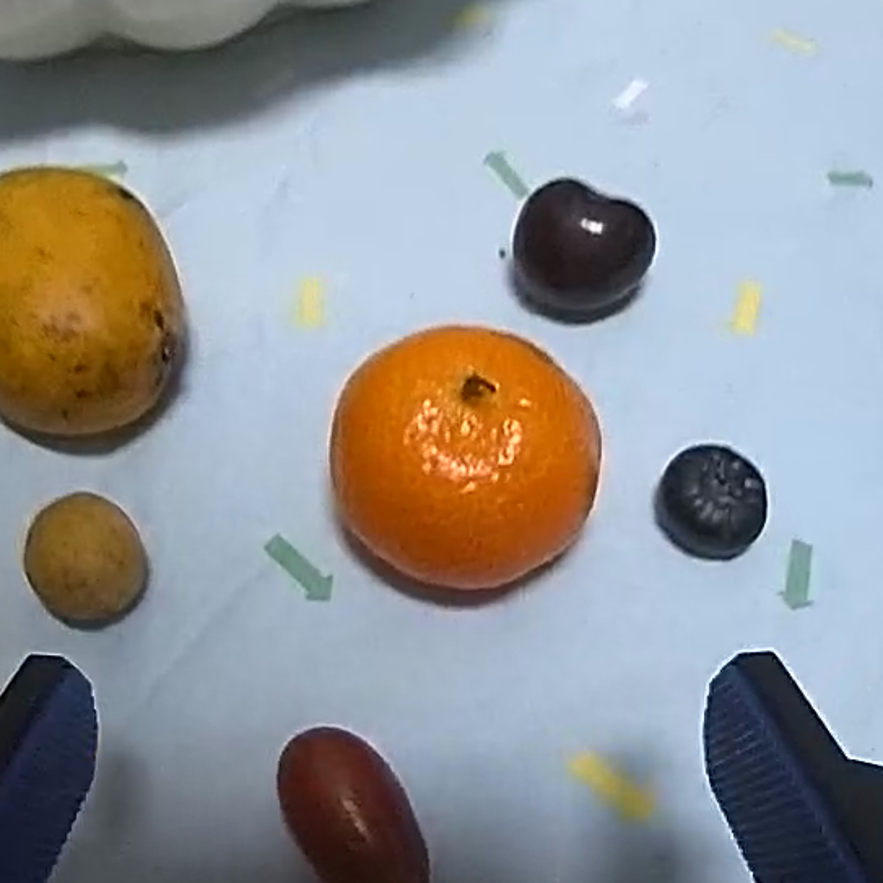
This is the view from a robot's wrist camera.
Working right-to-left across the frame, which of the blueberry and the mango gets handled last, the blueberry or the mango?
The mango

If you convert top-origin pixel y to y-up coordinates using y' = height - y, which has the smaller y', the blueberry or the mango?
The blueberry

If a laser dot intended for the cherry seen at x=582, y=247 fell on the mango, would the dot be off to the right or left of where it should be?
Left

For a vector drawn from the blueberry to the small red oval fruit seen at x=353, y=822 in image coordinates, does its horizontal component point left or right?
Left

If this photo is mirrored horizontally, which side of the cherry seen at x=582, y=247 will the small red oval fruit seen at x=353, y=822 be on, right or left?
Right

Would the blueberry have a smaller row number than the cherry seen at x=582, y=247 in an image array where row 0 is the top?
No

